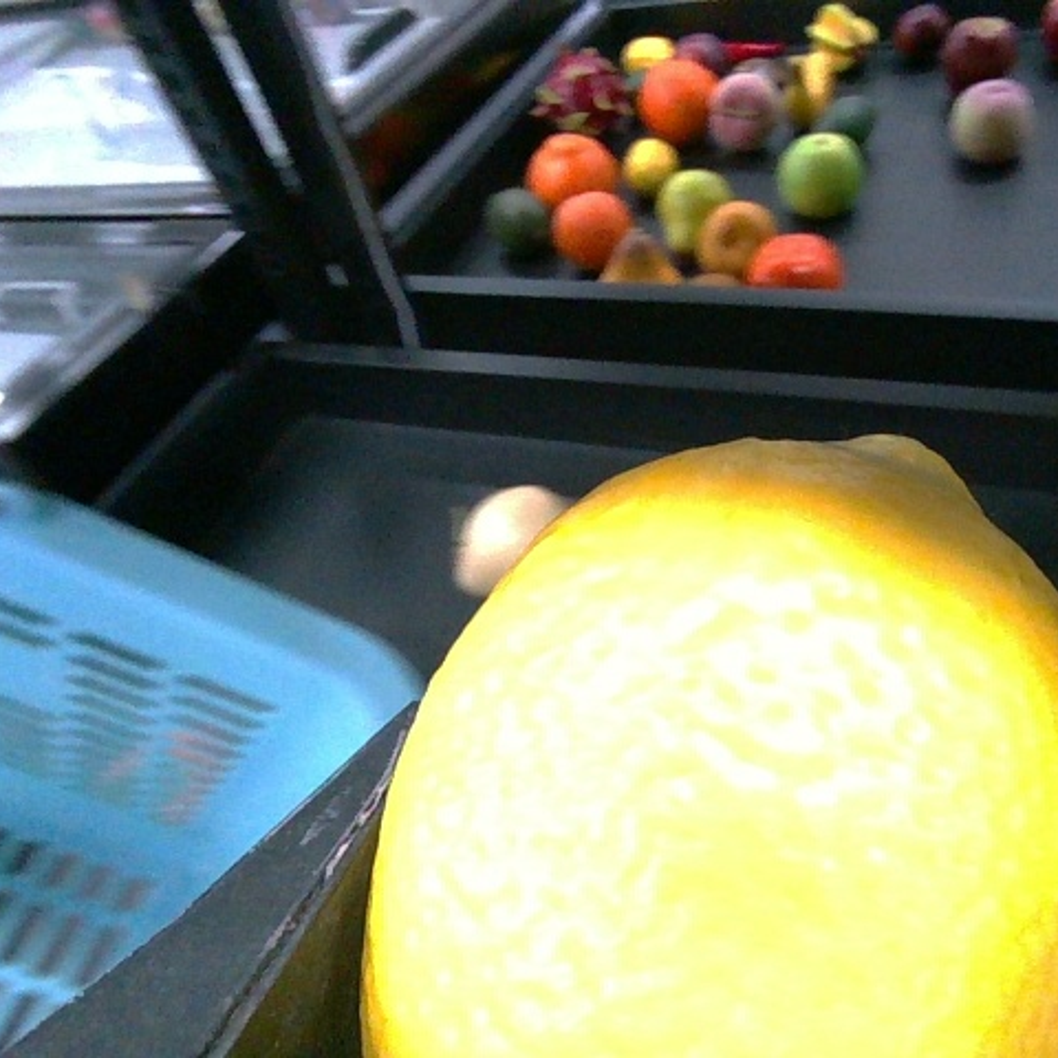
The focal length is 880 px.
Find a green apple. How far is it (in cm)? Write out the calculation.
Position in the image: (821, 166)
Opposite edges: (776, 176), (862, 176)
Apparent span = 862 - 776 = 86 px
True span ≈ 8.6 cm
Distance from the camera = focal length × true span / apparent span = 880 × 8.6 / 86 = 88.0 cm
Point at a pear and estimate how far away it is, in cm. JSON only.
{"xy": [640, 258], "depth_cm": 82.4}
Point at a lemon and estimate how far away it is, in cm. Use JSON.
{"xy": [759, 770], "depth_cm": 6.1}
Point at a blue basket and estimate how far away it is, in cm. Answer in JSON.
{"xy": [146, 706], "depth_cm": 29.5}
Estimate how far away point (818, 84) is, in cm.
101.4
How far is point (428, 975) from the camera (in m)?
0.062
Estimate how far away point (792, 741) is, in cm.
6.1
